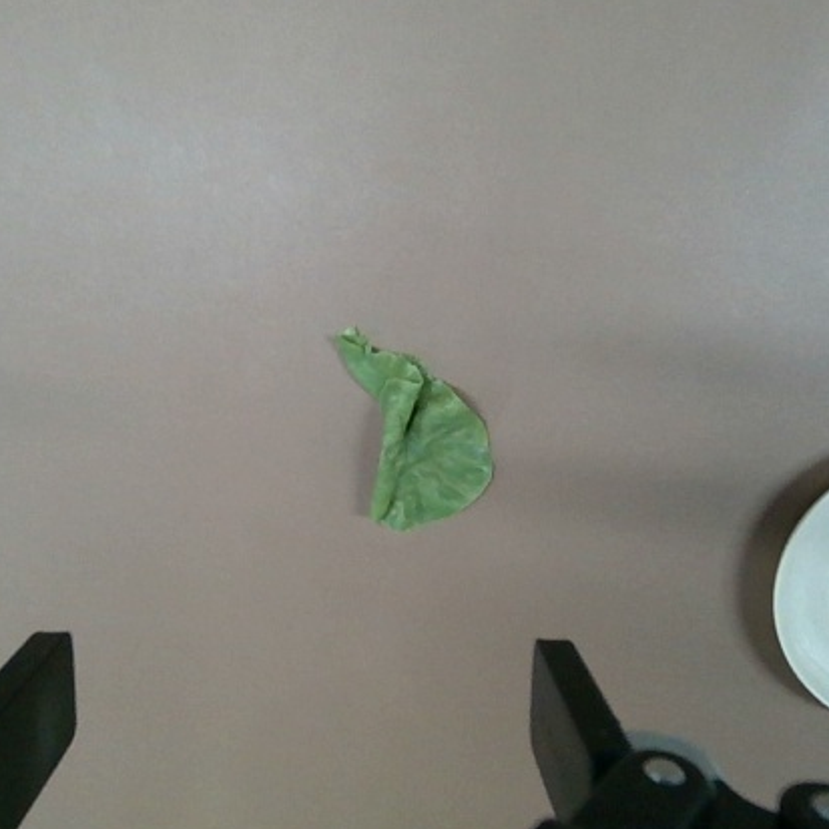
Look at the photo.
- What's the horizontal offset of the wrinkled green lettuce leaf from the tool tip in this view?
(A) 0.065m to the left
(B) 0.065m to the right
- (B)
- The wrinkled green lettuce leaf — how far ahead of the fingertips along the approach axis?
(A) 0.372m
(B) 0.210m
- (A)
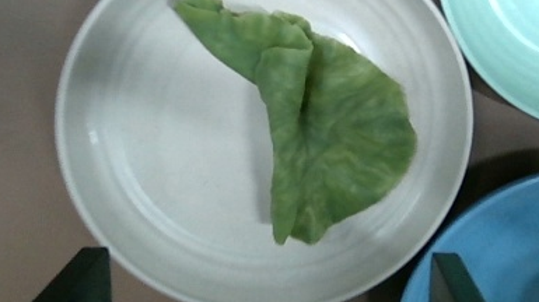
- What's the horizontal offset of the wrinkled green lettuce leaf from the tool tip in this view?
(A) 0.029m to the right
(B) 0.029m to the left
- (A)
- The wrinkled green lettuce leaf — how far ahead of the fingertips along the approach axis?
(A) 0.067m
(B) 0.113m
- (B)
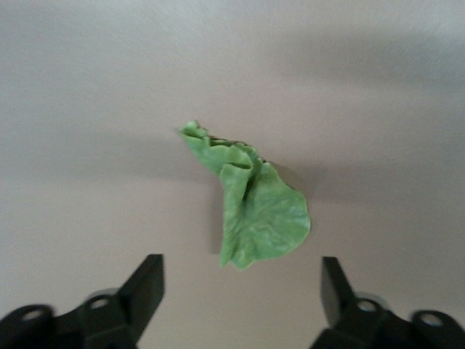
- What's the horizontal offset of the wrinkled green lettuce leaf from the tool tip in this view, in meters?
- 0.013m to the right
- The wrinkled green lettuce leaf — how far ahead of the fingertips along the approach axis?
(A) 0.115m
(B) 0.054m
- (A)
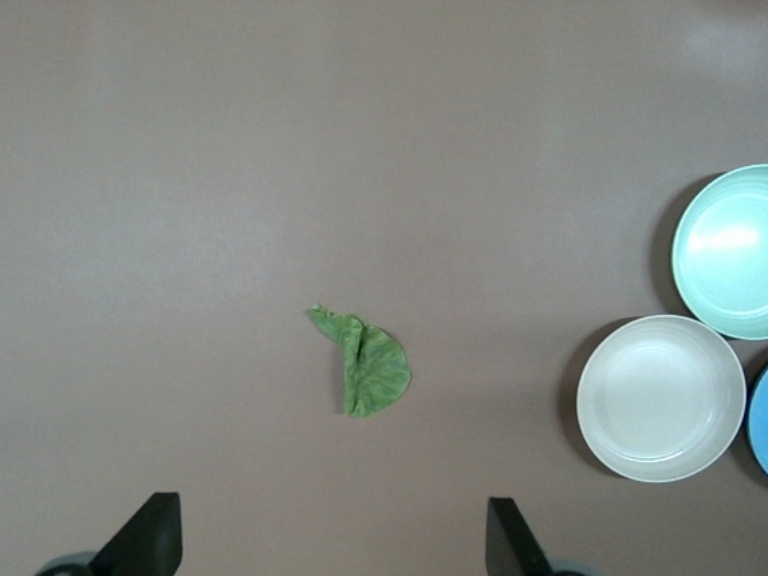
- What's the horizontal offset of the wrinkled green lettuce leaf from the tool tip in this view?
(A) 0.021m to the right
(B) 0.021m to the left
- (A)
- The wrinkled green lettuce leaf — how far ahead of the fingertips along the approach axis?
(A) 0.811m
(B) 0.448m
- (B)
